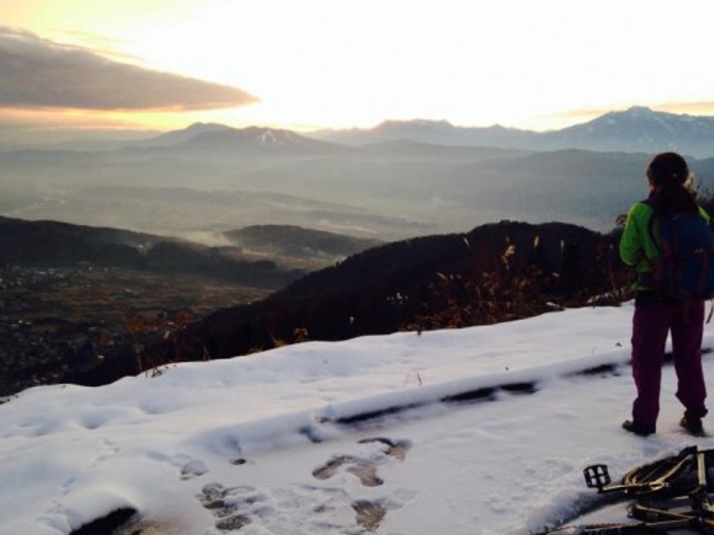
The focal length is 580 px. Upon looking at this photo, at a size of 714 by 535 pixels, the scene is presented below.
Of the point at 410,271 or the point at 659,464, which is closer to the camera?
the point at 659,464

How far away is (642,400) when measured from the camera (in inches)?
199

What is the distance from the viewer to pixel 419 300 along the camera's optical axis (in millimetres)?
14513

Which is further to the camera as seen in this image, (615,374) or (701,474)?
(615,374)

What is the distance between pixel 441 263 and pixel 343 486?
68.0 metres

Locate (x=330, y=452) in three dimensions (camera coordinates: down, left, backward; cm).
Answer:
(165, 23, -526)

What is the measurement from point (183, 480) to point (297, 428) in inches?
46.7

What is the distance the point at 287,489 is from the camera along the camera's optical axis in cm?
463

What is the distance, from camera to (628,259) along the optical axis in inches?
197

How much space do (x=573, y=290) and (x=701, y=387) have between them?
7650 mm

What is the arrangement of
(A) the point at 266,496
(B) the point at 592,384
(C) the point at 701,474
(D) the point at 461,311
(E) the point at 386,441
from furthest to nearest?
(D) the point at 461,311
(B) the point at 592,384
(E) the point at 386,441
(A) the point at 266,496
(C) the point at 701,474

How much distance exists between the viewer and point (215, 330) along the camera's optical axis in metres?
60.0

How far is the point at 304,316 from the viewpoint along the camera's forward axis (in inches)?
2071

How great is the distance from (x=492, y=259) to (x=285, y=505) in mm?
8320

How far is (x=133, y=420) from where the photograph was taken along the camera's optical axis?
250 inches

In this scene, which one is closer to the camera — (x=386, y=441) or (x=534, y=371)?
(x=386, y=441)

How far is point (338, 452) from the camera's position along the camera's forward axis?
5.25 meters

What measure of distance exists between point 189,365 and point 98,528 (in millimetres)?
4025

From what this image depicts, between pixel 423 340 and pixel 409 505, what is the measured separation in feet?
16.3

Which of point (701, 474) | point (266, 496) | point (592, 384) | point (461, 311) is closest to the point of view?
point (701, 474)

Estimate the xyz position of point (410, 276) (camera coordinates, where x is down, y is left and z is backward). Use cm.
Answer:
(113, -653, -6993)

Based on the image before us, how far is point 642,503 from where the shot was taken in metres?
3.74

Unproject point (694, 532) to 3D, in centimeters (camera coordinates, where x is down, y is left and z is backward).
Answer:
(151, -193, -334)
